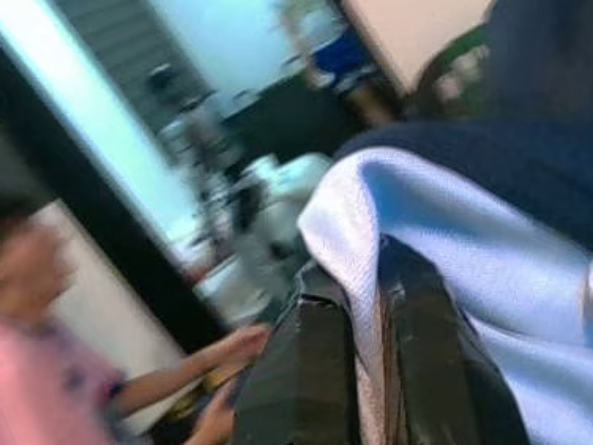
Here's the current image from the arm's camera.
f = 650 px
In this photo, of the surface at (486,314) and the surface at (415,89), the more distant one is the surface at (415,89).
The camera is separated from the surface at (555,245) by 3.9 inches.
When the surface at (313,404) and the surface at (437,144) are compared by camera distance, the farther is the surface at (437,144).
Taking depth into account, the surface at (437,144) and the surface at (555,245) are 0.9 inches apart.
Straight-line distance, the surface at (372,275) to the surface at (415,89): 36.8 inches.
